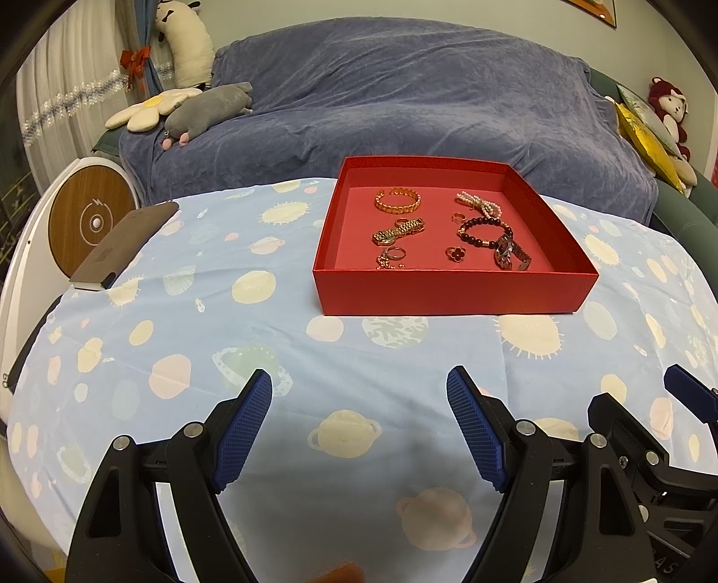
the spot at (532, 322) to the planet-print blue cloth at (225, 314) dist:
0.273 m
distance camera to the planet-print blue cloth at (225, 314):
0.230 m
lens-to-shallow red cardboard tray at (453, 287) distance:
0.193 m
